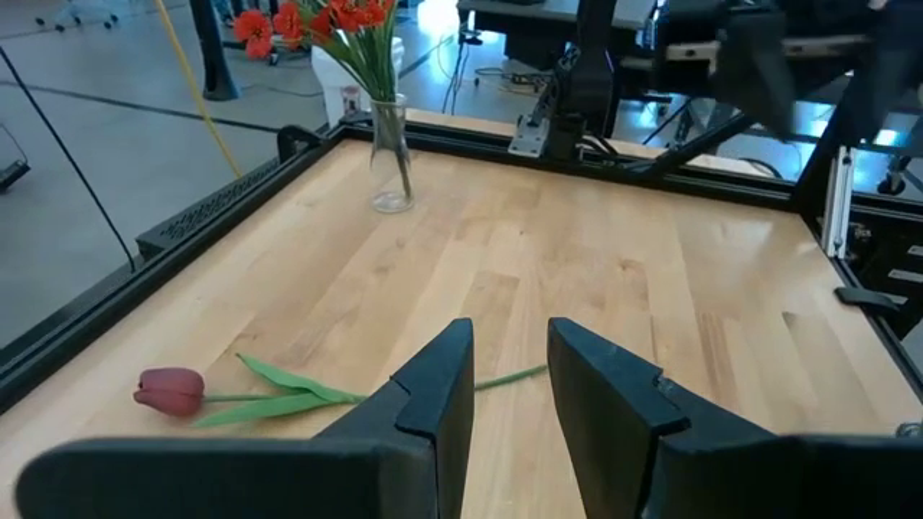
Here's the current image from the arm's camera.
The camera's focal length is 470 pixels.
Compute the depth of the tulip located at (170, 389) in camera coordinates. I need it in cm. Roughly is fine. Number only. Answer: 35
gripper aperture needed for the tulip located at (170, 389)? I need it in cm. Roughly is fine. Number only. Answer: 3
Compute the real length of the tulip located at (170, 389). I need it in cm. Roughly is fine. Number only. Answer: 5
